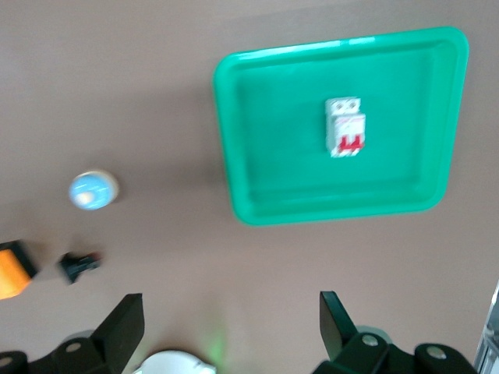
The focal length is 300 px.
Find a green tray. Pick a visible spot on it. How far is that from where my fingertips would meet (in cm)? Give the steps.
Where the fingertips would meet: pixel (231, 298), depth ≈ 16.4 cm
Green tray: pixel (406, 75), depth ≈ 41.7 cm
Ahead = object depth - fingertip depth = 41.7 - 16.4 = 25.3 cm
Right of the fingertips ≈ 22.7 cm
Down from the fingertips ≈ -21.6 cm
Distance = √(ahead² + right² + down²) = √(25.3² + 22.7² + (-21.6)²) = 40.3 cm
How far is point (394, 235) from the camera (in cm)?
52.7
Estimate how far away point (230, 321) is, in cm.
62.7
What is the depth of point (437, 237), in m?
0.526
